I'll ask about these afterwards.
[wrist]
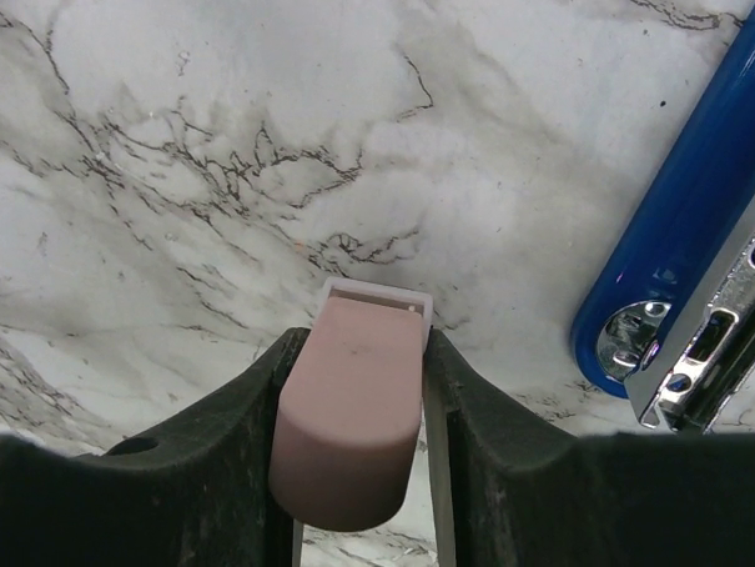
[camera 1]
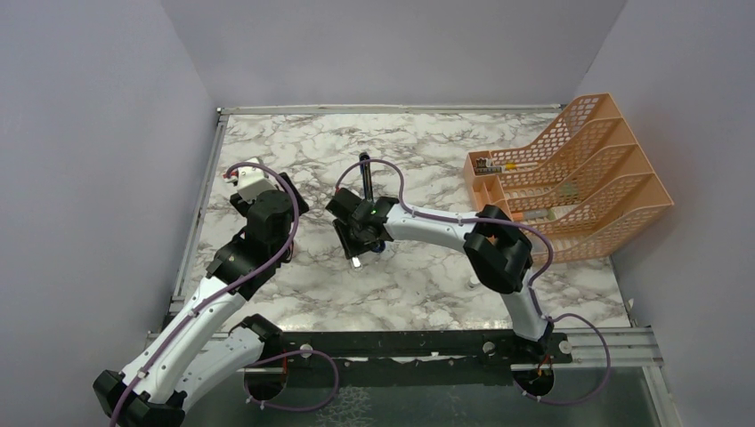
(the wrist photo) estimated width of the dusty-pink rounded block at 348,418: 2.5 cm
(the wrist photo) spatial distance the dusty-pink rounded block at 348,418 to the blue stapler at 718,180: 9.8 cm
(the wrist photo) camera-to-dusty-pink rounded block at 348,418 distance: 9.3 cm
